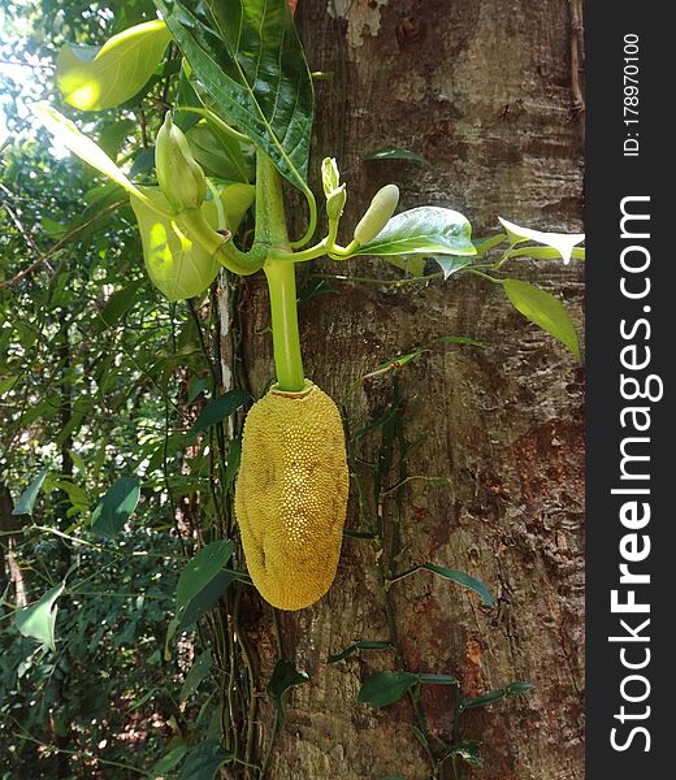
* **the fruit stem near (278, 277) vs the green leaf near (423, 234) bigger:** The fruit stem.
* **the green bud near (178, 168) vs the young green jackfruit near (293, 495) bigger:** The young green jackfruit.
* **object width the green leaf near (423, 234):** 4.6cm.
* **the green bud near (178, 168) physical width:** 3.9cm.
* **breadth of the young green jackfruit near (293, 495):** 11.0cm.
